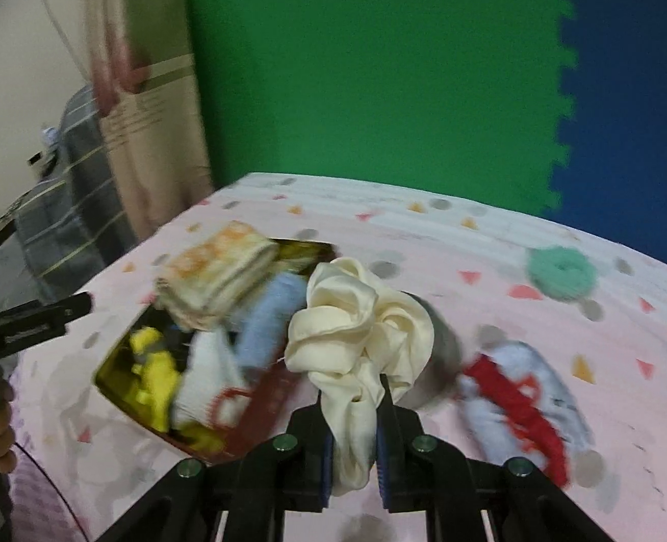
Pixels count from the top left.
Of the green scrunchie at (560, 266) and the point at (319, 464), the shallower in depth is the point at (319, 464).
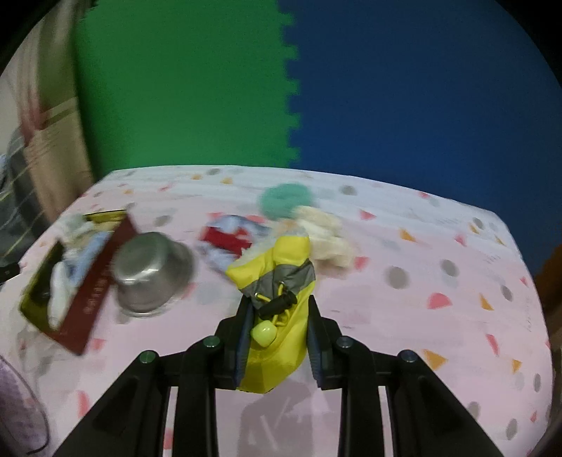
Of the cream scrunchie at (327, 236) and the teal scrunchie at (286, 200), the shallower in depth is the cream scrunchie.
